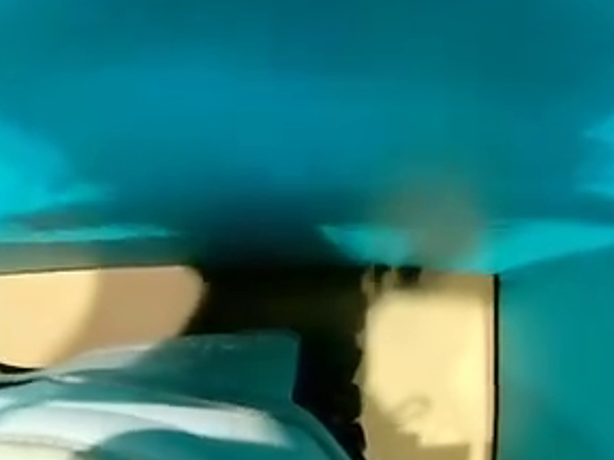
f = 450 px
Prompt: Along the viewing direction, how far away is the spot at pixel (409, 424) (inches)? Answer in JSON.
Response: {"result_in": 5.7}

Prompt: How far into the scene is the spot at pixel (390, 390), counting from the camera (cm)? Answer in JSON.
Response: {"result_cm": 14.7}

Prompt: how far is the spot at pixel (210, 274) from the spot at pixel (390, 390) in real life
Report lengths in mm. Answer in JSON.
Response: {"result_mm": 74}

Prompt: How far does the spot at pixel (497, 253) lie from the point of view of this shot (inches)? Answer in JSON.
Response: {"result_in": 4.7}

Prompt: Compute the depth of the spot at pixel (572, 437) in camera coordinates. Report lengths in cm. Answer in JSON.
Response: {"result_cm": 9.5}

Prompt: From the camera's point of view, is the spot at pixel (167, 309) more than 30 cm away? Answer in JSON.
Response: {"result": false}

